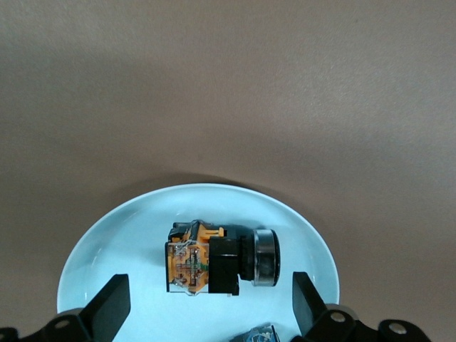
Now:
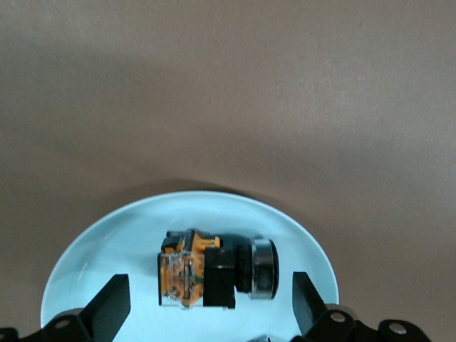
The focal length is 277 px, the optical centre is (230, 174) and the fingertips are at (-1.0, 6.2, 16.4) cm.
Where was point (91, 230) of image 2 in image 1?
[100, 223]
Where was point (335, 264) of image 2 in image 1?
[335, 254]
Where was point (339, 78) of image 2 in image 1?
[337, 73]
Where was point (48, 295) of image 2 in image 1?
[63, 285]
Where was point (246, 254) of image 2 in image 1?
[249, 243]
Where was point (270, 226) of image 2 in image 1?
[272, 216]
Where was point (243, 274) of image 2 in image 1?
[246, 262]
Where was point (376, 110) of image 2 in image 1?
[373, 104]
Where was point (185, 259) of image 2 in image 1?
[191, 248]
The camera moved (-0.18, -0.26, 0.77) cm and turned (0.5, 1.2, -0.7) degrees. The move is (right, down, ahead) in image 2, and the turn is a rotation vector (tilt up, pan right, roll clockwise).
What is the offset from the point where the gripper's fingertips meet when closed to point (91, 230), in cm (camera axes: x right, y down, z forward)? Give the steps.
Match in image 1: (100, 223)
Lens distortion: small
With the camera's turn undone = (100, 223) rotated by (-0.5, -1.2, 0.7) degrees = (92, 224)
Parallax in y = 224 - 230 = -6 px, too small to triangulate
Estimated depth ≈ 14.8 cm
Right of the camera = (x - centre x) × depth / focal length = (91 - 230) × 14.8 / 277 = -7.4 cm
Down from the camera = (y - centre y) × depth / focal length = (230 - 174) × 14.8 / 277 = 3.0 cm
From the fingertips = (right, down, depth) - fingertips = (-7.4, 3.0, 14.8) - (-1.0, 6.2, 16.4) = (-6.4, -3.2, -1.6) cm
If I closed now, would that point be between the fingertips? no
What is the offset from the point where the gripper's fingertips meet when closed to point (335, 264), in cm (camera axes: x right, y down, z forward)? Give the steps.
Match in image 1: (335, 254)
Lens distortion: small
With the camera's turn undone = (335, 254) rotated by (-0.5, -1.2, 0.7) degrees = (328, 257)
Parallax in x = 328 - 335 = -7 px, too small to triangulate
Estimated depth ≈ 19.5 cm
Right of the camera = (x - centre x) × depth / focal length = (335 - 230) × 19.5 / 277 = 7.4 cm
Down from the camera = (y - centre y) × depth / focal length = (264 - 174) × 19.5 / 277 = 6.3 cm
From the fingertips = (right, down, depth) - fingertips = (7.4, 6.3, 19.5) - (-1.0, 6.2, 16.4) = (8.4, 0.1, 3.1) cm
If I closed now, would that point be between the fingertips? no
